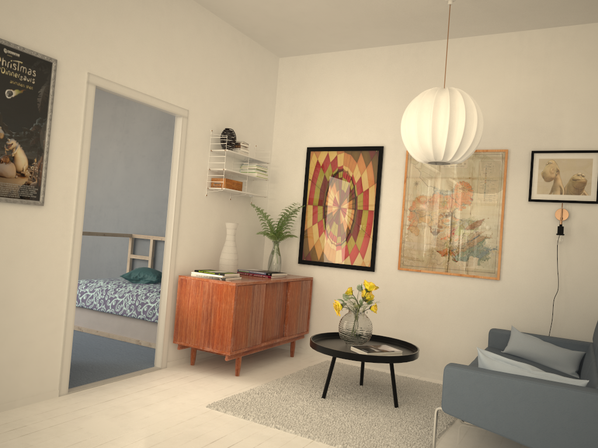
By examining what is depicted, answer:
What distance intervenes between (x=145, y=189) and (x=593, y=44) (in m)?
4.64

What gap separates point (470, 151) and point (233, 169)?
2.14m

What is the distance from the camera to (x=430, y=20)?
411cm

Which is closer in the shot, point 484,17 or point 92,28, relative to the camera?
point 92,28

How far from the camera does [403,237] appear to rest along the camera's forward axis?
4523 mm

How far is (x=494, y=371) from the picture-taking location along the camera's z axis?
2552 mm

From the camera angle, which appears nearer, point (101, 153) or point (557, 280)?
point (557, 280)

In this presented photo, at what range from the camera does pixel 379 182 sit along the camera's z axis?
4.66m

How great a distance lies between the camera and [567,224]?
394 cm

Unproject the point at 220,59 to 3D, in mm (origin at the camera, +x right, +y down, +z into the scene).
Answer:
(-672, -1374, 4431)

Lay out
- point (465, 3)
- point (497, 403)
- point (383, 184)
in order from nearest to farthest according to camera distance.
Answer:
1. point (497, 403)
2. point (465, 3)
3. point (383, 184)

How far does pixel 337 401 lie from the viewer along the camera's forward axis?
11.4 feet

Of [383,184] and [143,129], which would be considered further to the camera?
[143,129]

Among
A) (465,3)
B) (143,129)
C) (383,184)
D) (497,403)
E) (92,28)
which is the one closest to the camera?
(497,403)

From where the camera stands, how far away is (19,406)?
2.98m

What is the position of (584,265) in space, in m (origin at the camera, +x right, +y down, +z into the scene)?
(2.13, 0.34, 3.87)

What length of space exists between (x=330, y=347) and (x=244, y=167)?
1.94 metres

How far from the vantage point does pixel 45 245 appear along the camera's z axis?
3.07 m

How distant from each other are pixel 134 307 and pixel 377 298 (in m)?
2.22

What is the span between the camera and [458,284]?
4.29 m

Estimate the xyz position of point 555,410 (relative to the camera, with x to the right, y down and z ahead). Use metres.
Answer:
(1.17, 0.87, 2.36)

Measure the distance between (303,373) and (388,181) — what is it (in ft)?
5.96

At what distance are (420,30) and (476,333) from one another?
255cm
